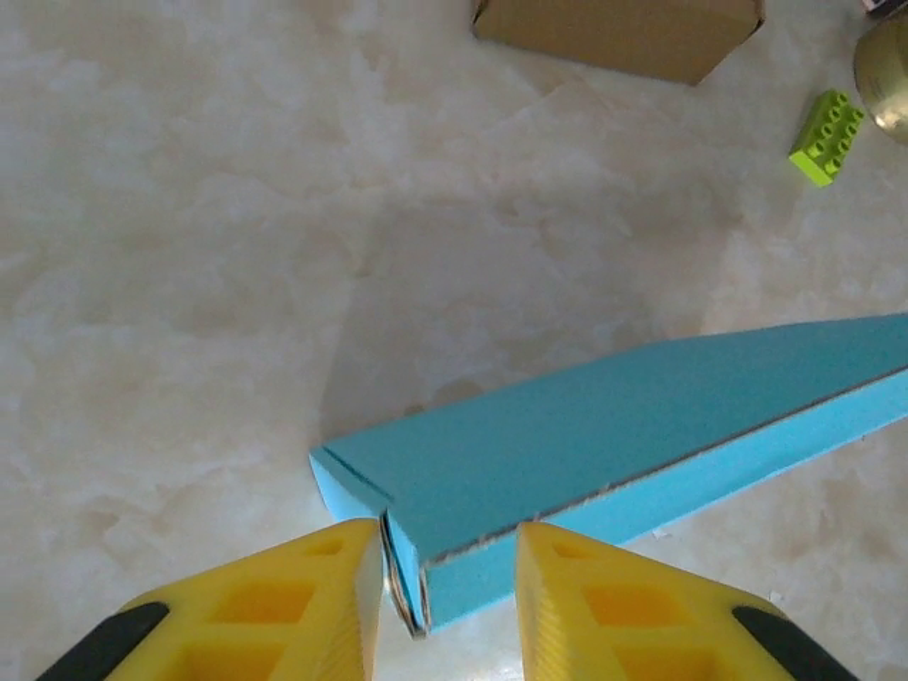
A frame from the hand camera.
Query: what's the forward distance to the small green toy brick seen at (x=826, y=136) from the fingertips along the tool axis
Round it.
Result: About 31 centimetres.
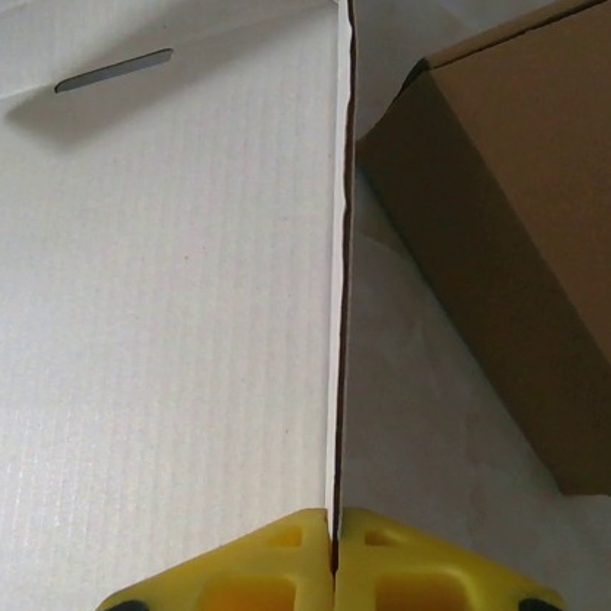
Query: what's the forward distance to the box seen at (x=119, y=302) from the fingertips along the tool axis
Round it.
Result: About 6 centimetres.
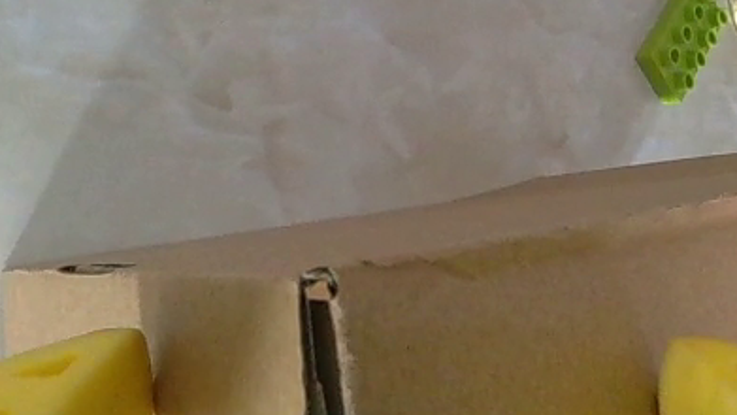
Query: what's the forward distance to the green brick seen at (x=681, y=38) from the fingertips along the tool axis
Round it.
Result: About 26 centimetres.
